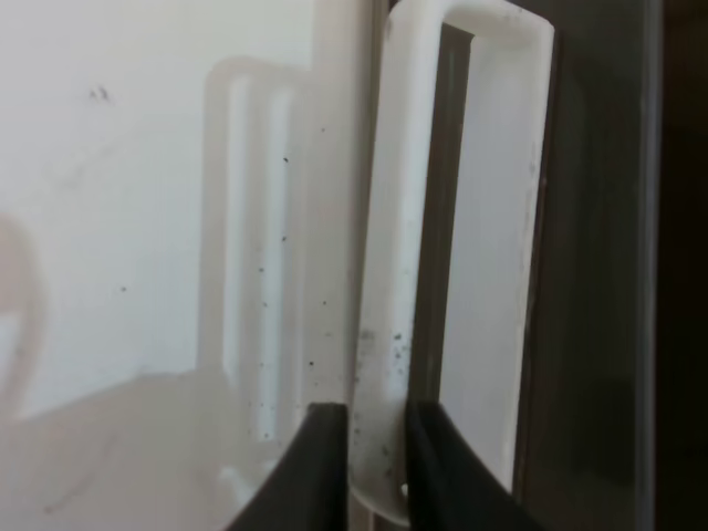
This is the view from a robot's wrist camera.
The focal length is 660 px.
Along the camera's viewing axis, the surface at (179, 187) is 14.3 centimetres out.
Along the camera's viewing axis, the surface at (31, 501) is 12.7 centimetres out.
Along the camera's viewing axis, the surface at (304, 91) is 16.3 centimetres out.
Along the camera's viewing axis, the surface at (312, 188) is 16.4 centimetres out.
